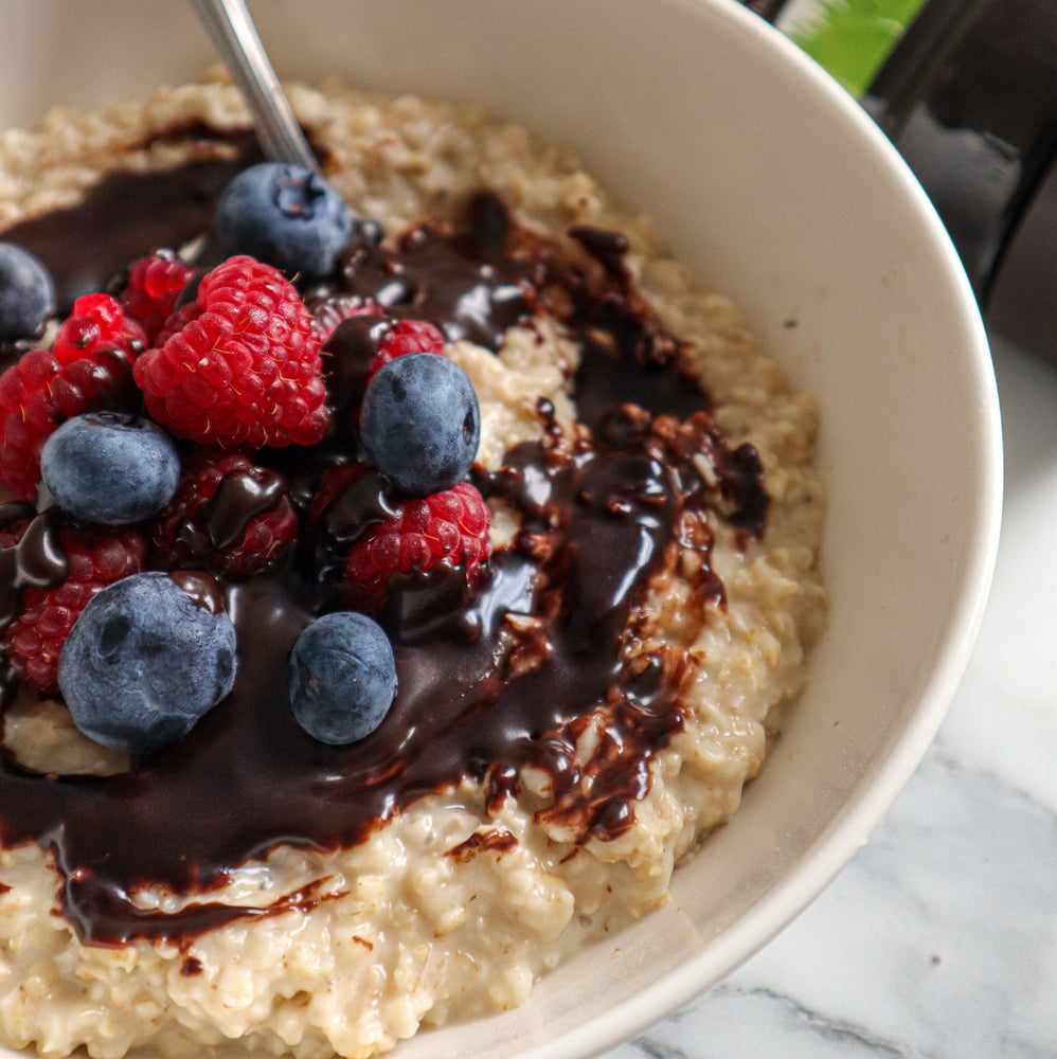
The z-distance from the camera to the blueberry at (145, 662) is 17.0 cm.
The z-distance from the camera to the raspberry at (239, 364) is 18.1 cm.
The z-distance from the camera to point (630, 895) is 18.1 cm.
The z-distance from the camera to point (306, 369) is 18.7 cm.
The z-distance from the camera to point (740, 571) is 19.9 cm.
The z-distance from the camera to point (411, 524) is 18.4 cm.
